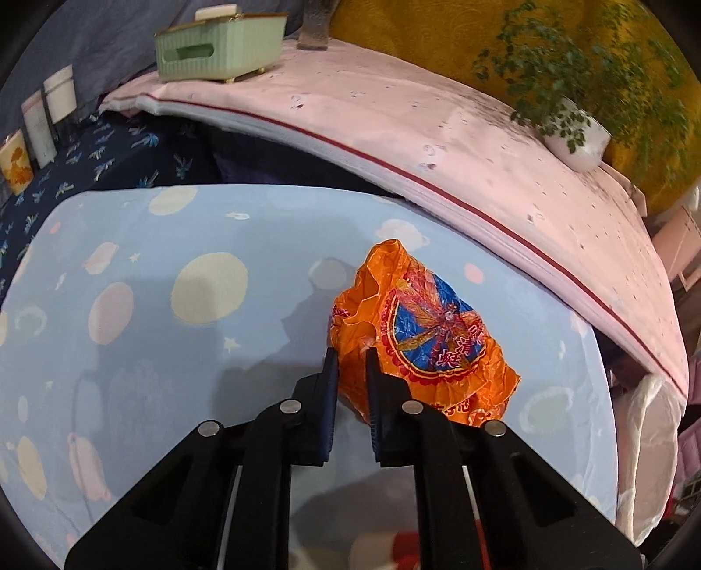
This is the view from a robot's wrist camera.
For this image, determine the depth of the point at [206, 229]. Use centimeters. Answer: 18.1 cm.
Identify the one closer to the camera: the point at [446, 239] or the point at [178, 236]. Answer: The point at [178, 236].
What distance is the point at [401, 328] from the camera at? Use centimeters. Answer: 12.3 cm.
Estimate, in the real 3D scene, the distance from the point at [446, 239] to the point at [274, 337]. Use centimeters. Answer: 15.9 cm.
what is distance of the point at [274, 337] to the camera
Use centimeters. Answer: 14.8 cm.
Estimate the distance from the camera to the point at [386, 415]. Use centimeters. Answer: 7.6 cm.
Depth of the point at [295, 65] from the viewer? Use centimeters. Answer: 38.5 cm.
